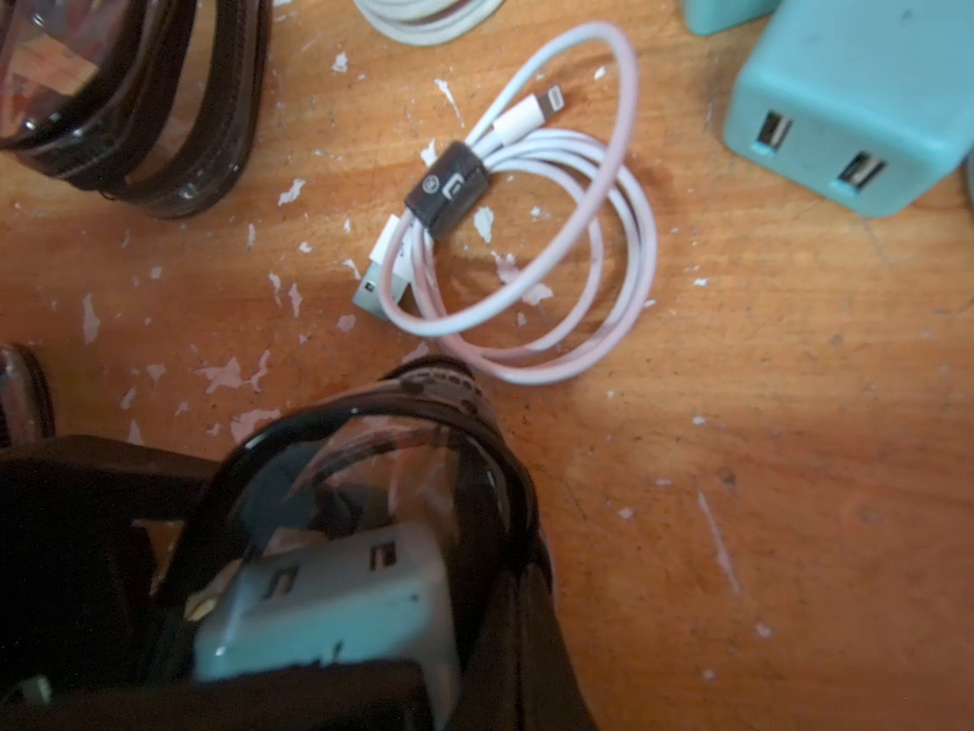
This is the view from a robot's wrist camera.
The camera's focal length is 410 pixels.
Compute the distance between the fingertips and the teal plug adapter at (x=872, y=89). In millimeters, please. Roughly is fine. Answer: 114
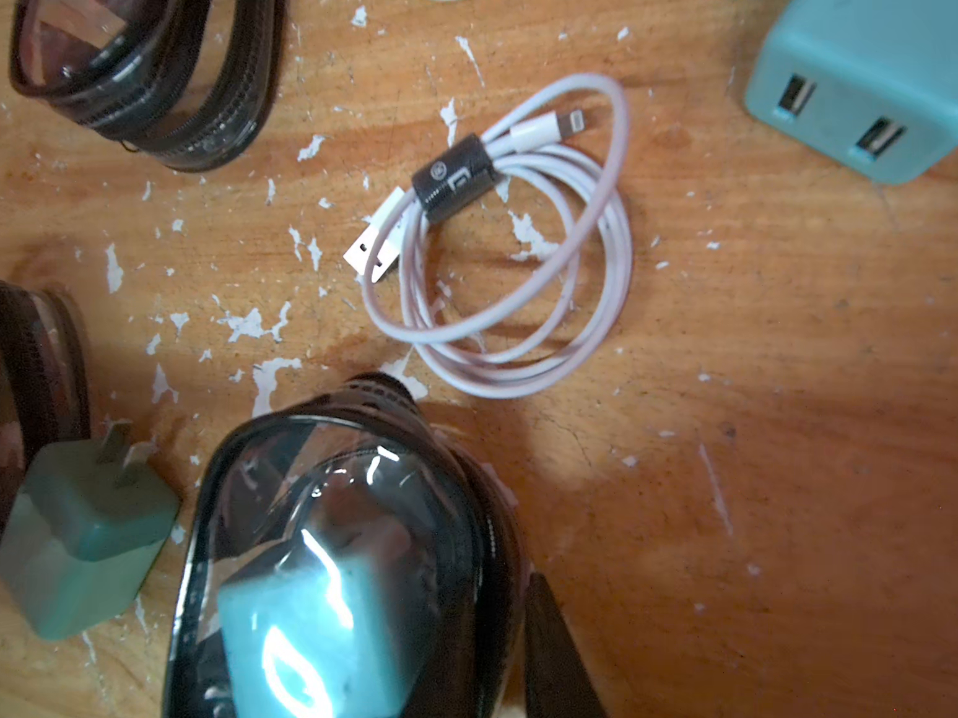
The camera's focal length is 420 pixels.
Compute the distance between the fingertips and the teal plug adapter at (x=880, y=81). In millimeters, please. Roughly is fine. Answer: 122
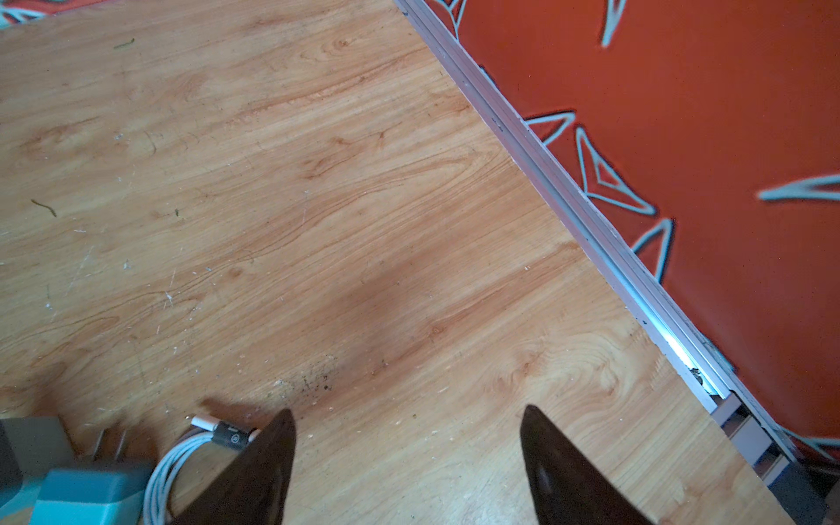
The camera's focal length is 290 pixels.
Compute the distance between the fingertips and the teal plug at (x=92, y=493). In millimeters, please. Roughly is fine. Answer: 191
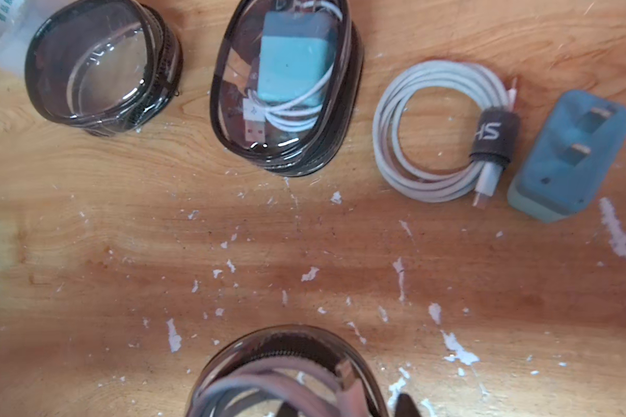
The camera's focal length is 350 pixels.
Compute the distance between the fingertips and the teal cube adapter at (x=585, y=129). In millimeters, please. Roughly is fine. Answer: 126
